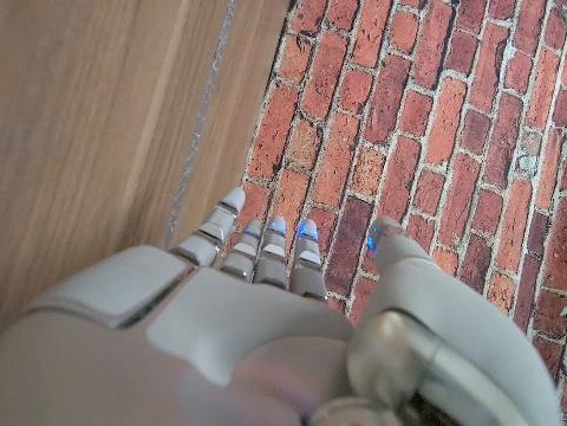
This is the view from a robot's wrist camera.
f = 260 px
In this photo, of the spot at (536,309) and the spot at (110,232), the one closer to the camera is the spot at (110,232).
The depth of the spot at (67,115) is 12.7 cm.
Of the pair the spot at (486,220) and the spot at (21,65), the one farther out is the spot at (486,220).
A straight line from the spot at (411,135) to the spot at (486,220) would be 23.0 cm long.
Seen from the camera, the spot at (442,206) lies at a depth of 53.2 cm.
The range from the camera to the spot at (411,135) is 54.1 cm.
